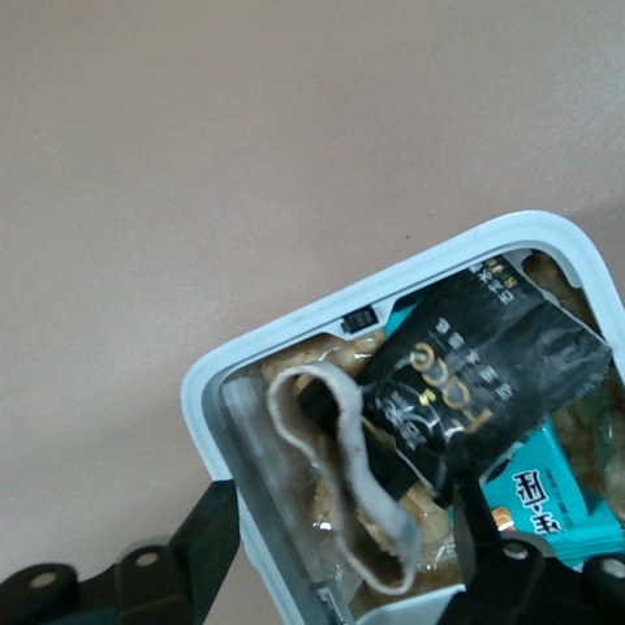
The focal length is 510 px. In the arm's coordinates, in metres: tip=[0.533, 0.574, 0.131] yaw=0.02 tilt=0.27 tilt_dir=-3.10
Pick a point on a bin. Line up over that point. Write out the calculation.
Bin: at (349, 547)
Going straight down, the gripper lands at: (348, 493)
Error right in the picture: about 0.000 m
Error up in the picture: about -0.019 m
Picture right, in the arm's axes = (cos(yaw), sin(yaw)) = (cos(0.02), sin(0.02)) = (1.000, 0.020)
Picture up, in the arm's axes = (-sin(yaw), cos(yaw)) = (-0.020, 1.000)
Move = error right * picture right + error up * picture up = 0.000 * (1.000, 0.020) + (-0.019) * (-0.020, 1.000) = (0.000, -0.019) m
Target = tip + move = (0.533, 0.574) + (0.000, -0.019) = (0.533, 0.555) m
Distance to move = sqrt(0.000^2 + (-0.019)^2) = 0.019 m
Already lined up (within 0.02 m)? 0.019 < 0.02, so yes
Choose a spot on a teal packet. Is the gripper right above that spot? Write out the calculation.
Teal packet: at (551, 495)
Going straight down, the gripper lands at: (348, 493)
Error right in the picture: about 0.065 m
Error up in the picture: about 0.000 m
Picture right, in the arm's axes = (cos(yaw), sin(yaw)) = (cos(0.02), sin(0.02)) = (1.000, 0.020)
Picture up, in the arm's axes = (-sin(yaw), cos(yaw)) = (-0.020, 1.000)
Move = error right * picture right + error up * picture up = 0.065 * (1.000, 0.020) + 0.000 * (-0.020, 1.000) = (0.065, 0.001) m
Target = tip + move = (0.533, 0.574) + (0.065, 0.001) = (0.598, 0.575) m
Distance to move = sqrt(0.065^2 + 0.001^2) = 0.065 m
Lined up (within 0.02 m)? 0.065 >= 0.02, so no
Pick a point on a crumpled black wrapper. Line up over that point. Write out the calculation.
Crumpled black wrapper: at (478, 376)
Going straight down, the gripper lands at: (348, 493)
Error right in the picture: about 0.042 m
Error up in the picture: about 0.042 m
Picture right, in the arm's axes = (cos(yaw), sin(yaw)) = (cos(0.02), sin(0.02)) = (1.000, 0.020)
Picture up, in the arm's axes = (-sin(yaw), cos(yaw)) = (-0.020, 1.000)
Move = error right * picture right + error up * picture up = 0.042 * (1.000, 0.020) + 0.042 * (-0.020, 1.000) = (0.041, 0.043) m
Target = tip + move = (0.533, 0.574) + (0.041, 0.043) = (0.574, 0.617) m
Distance to move = sqrt(0.041^2 + 0.043^2) = 0.059 m
Already lined up (within 0.02 m)? 0.059 >= 0.02, so no
